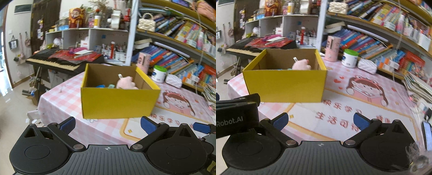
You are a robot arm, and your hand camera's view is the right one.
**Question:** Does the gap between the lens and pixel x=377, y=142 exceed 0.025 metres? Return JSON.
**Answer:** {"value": true}

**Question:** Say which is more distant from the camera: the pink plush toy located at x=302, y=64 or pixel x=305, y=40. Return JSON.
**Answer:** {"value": "pixel x=305, y=40"}

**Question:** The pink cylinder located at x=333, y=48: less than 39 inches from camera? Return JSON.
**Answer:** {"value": true}

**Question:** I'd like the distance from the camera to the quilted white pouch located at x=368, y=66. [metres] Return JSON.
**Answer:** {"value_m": 0.565}

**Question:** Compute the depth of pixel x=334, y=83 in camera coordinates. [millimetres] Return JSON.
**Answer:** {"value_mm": 439}

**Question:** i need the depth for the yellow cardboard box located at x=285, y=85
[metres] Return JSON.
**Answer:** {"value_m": 0.268}

